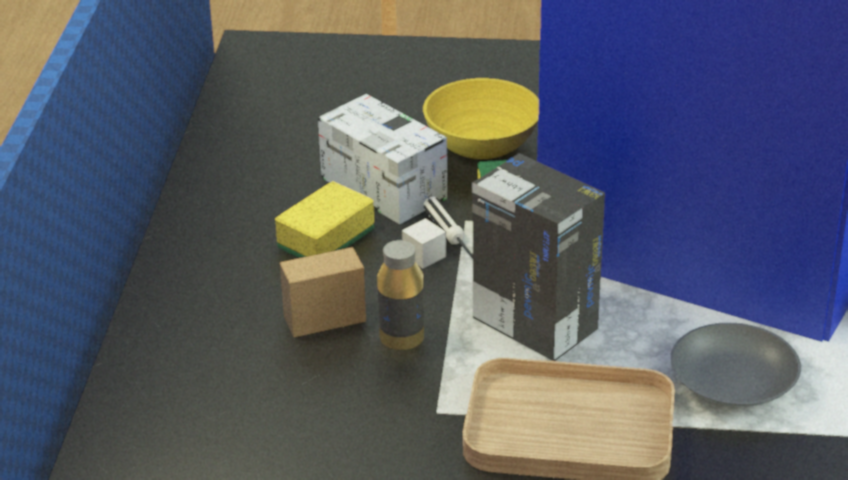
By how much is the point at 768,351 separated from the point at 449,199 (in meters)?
0.415

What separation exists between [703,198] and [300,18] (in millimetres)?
2184

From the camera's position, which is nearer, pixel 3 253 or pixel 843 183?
pixel 3 253

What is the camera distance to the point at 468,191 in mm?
1983

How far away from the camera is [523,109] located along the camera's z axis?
2.068 metres

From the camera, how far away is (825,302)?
1.728 meters

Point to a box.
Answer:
[323,292]

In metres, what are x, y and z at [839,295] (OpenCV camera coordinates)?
(0.398, 0.053, 1.739)

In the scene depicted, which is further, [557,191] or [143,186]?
[143,186]

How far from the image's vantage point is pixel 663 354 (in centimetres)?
174.3

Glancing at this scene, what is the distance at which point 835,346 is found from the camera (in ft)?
5.739

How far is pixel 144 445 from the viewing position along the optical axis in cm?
165.0

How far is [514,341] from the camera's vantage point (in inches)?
69.43

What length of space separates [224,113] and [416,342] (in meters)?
0.497

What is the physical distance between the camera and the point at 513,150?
6.652 ft

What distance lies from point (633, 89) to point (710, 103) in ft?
0.251

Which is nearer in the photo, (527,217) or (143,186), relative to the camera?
(527,217)

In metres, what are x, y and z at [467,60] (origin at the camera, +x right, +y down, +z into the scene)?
(0.053, -0.219, 2.220)

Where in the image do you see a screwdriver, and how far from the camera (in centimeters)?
(445, 222), 190.0 centimeters
